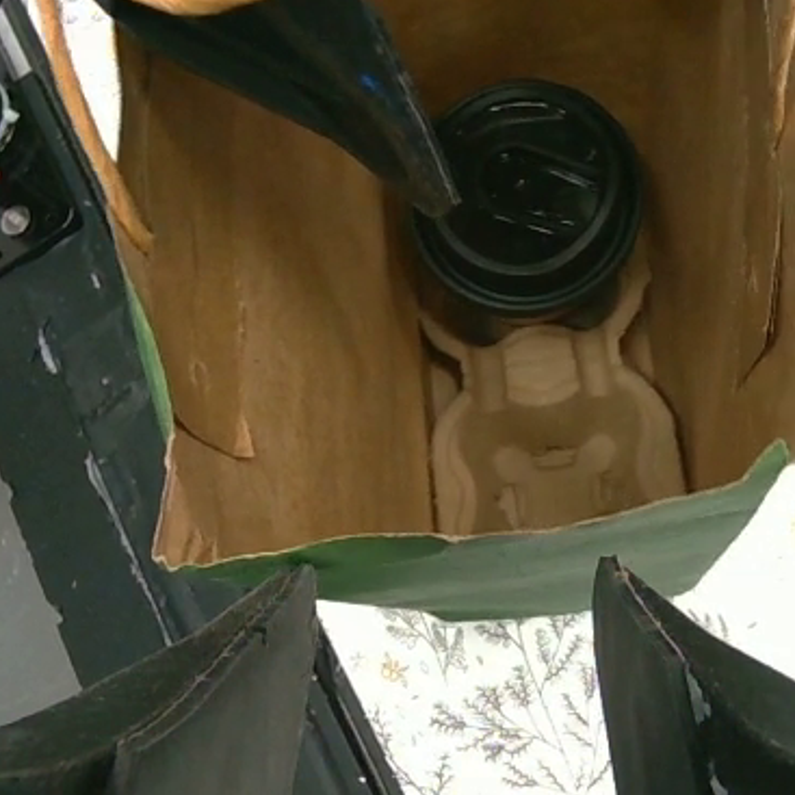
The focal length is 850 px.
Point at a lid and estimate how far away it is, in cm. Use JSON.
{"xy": [540, 232], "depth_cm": 32.0}
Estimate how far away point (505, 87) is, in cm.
31.4
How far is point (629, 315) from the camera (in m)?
0.366
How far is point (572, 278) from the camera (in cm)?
32.3
